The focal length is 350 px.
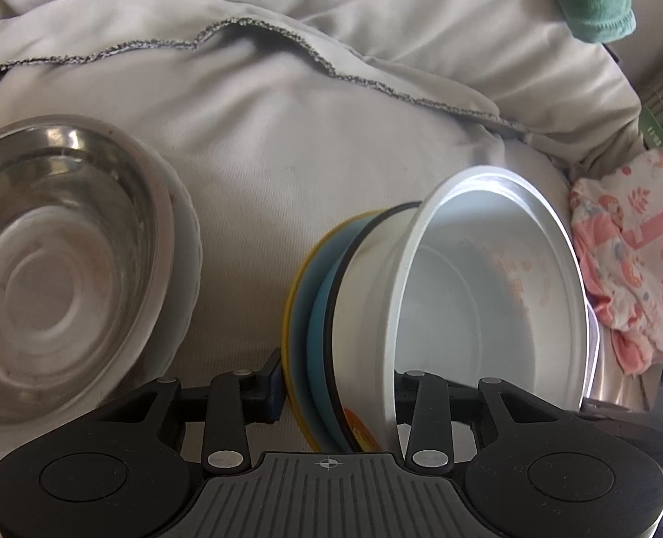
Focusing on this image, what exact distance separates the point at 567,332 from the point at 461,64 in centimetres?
45.1

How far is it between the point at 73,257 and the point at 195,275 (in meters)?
0.087

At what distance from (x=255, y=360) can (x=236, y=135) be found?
0.169m

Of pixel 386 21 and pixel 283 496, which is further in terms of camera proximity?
pixel 386 21

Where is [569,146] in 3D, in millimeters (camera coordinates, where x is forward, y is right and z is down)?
(542, 473, -244)

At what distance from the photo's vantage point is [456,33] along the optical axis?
383 mm

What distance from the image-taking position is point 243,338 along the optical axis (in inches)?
7.48

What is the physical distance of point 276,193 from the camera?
9.52 inches

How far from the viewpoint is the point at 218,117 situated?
0.817ft

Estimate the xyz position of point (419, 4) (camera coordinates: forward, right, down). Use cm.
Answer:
(34.3, 11.4, -34.2)

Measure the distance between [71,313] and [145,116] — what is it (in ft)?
0.532

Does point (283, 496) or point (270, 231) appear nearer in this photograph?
point (283, 496)

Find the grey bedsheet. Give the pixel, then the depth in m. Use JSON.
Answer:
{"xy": [278, 120], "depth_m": 0.276}

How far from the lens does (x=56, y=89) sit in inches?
7.99

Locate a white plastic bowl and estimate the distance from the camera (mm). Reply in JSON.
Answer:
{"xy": [480, 292], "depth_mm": 171}

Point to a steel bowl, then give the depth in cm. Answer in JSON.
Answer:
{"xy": [47, 254], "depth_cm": 15.3}

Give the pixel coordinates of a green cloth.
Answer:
(594, 6)

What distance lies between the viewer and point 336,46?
0.349m

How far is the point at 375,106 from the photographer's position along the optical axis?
0.348 meters

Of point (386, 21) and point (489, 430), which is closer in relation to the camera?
point (489, 430)

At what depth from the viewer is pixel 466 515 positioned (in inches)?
1.73
